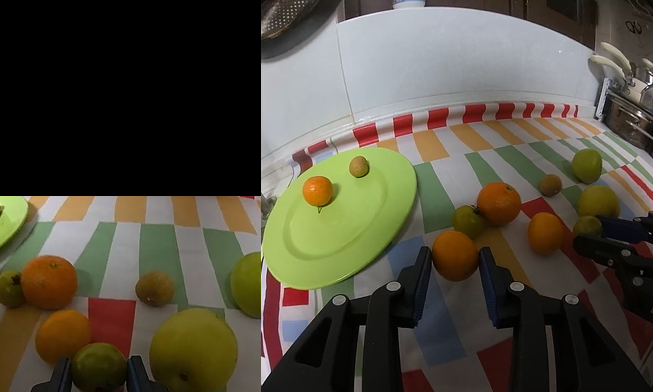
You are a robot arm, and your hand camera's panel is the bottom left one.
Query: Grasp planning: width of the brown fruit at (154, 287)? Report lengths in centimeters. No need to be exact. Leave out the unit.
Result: 3
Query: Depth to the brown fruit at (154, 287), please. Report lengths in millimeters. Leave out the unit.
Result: 168
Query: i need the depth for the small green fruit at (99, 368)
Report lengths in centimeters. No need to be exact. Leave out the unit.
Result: 11
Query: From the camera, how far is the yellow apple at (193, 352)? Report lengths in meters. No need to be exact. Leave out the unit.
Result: 0.11
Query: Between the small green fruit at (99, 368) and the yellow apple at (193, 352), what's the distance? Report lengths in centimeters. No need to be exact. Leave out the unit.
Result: 4
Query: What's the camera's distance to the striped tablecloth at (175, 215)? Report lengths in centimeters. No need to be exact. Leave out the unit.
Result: 27
